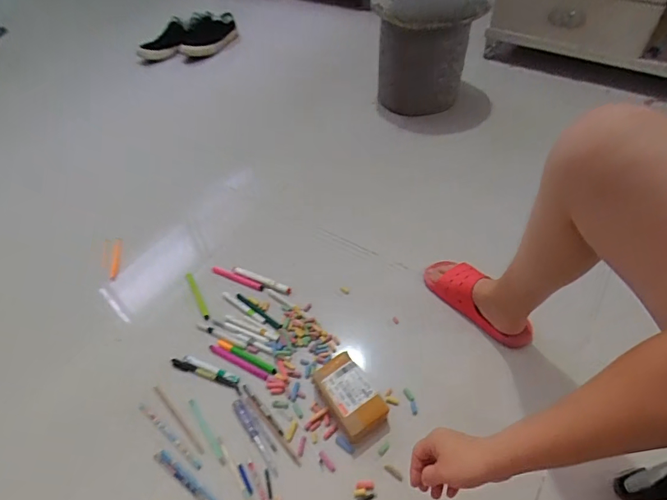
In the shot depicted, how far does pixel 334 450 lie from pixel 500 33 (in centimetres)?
175.2

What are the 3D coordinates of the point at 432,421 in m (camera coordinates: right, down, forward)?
(0.181, 0.314, 0.765)

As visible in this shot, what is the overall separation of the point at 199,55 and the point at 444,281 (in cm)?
161.9

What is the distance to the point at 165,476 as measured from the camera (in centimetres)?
72.3

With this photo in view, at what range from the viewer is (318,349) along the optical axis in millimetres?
868

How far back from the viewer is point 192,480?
2.351 ft

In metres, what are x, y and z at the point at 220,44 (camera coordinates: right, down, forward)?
(-0.502, -0.913, 1.860)

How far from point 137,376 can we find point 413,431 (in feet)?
1.792

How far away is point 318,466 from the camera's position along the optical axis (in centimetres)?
71.6

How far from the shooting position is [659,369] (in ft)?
1.214

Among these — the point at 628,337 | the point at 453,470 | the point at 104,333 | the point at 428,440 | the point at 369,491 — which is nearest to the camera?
the point at 453,470

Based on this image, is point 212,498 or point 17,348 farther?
point 17,348

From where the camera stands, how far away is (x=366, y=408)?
2.411 ft

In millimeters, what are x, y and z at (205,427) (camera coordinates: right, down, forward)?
(-235, 327, 770)

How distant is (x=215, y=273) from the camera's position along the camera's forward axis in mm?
1020

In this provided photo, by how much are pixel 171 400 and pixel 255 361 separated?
173mm

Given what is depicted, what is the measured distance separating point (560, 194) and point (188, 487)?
28.61 inches

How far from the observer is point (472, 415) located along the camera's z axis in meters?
0.785

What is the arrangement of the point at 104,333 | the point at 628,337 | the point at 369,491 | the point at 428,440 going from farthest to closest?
the point at 104,333, the point at 628,337, the point at 369,491, the point at 428,440

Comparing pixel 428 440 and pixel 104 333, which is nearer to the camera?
pixel 428 440

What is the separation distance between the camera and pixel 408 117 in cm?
141.9

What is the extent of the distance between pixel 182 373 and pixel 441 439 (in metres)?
0.549
